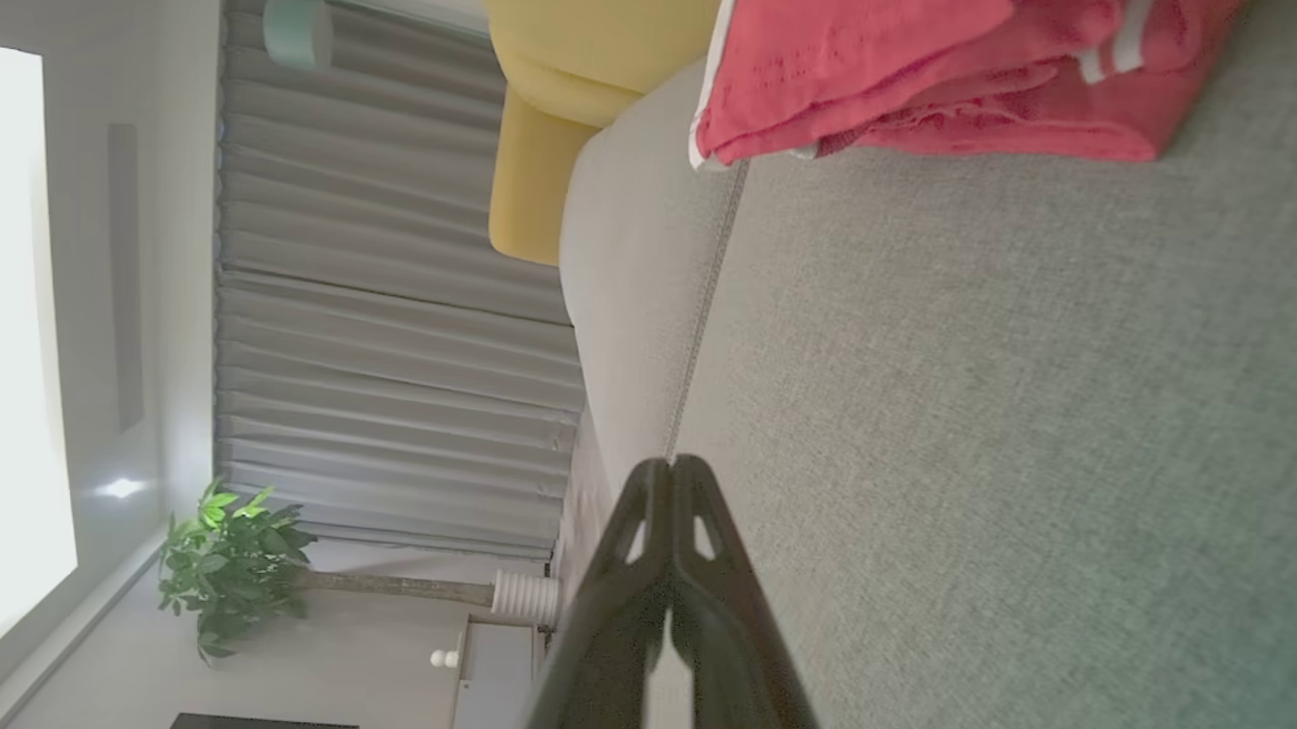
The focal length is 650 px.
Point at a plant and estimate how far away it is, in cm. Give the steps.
Pixel: (230, 560)
Edge pixels: (199, 500), (263, 619)
Size in pixels = sqrt((263 - 199)^2 + (619 - 500)^2) = 135 px
Physical size ≈ 66.5 cm
Depth = focal length * physical size / size in pixels = 650 * 66.5 / 135 = 320.2 cm
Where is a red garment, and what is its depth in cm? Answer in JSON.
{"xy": [954, 24], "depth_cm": 12.6}
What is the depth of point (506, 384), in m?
3.871
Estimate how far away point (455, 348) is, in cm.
374.1
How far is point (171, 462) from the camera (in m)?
3.574
